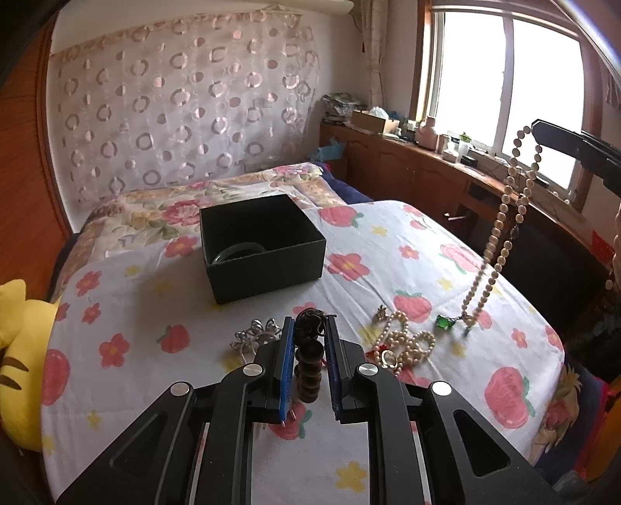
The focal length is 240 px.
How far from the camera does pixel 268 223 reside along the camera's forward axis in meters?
0.34

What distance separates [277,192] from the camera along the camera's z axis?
1.15 meters

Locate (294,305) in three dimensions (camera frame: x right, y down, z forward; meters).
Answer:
(-0.017, 0.044, 0.255)

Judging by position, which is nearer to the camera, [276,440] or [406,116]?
[276,440]

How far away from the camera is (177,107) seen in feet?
4.41

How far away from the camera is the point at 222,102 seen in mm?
1502

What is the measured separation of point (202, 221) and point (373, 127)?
172.7 cm

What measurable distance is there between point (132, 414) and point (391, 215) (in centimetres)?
49.1

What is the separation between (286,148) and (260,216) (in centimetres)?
194.8

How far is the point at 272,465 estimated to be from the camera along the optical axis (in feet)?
0.42

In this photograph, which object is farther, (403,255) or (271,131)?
(271,131)

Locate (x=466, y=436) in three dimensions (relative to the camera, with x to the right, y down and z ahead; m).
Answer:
(0.048, 0.053, 0.047)

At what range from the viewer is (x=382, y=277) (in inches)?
11.73

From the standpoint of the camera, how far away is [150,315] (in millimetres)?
222

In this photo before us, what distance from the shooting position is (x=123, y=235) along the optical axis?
0.76 metres

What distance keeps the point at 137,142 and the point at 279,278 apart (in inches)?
77.10

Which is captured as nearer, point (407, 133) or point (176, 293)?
point (176, 293)

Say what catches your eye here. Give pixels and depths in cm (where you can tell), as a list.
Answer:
- dark brown wooden-bead bracelet (308,368)
- green square pendant (443,322): 23.9 cm
- gold ring (384,354)
- long cream pearl-bead necklace (506,253)
- silver metal hair clip (254,336): 20.6 cm
- open black square cardboard box (268,272): 24.4 cm
